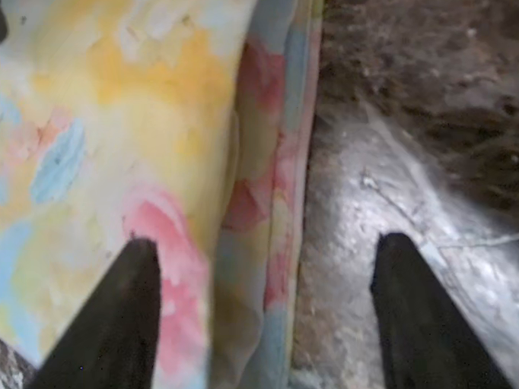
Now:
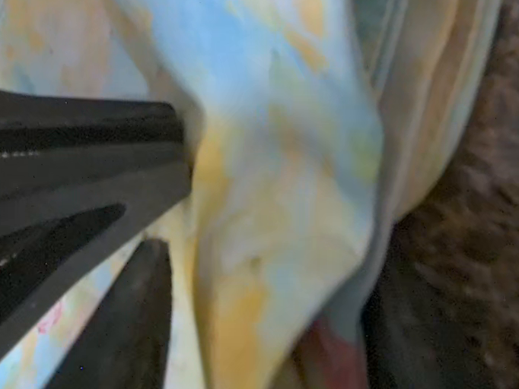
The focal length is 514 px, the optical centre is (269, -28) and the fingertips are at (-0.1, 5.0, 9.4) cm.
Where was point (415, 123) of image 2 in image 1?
out of view
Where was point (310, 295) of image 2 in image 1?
[241, 21]
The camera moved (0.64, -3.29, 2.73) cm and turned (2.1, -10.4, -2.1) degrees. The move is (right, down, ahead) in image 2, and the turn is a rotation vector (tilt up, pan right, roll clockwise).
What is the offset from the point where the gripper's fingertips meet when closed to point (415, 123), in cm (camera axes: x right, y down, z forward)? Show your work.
Match in image 1: out of view, so can't triangulate
Depth ≈ 8.4 cm
Right of the camera ≈ 2.4 cm
Down from the camera ≈ 2.3 cm
Offset = (right, down, depth) - fingertips = (2.4, 2.3, 8.4) - (-0.1, 5.0, 9.4) = (2.5, -2.7, -1.0) cm
Between the fingers? no
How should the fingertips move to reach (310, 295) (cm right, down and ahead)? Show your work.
Match in image 1: (241, 21)
Lens distortion: small
Corrected for the turn = (241, 21) rotated by (-2.1, 10.4, 2.1) degrees = (333, 41)
Parallax in y = 41 - 295 = -254 px
Pixels from centre = 41 - (-28) = 69 px
Depth = (focal length × move down - pixels from centre × move ahead) / parallax = (514 × (-3.29) - 69 × 2.73) / (-254) = (-1691.06 - 188.37) / (-254) = -1879.43 / (-254) = 7.4 cm
Right of the camera ≈ 0.6 cm
Down from the camera ≈ 4.4 cm
Offset = (right, down, depth) - fingertips = (0.6, 4.4, 7.4) - (-0.1, 5.0, 9.4) = (0.7, -0.6, -2.0) cm
Between the fingers? maybe
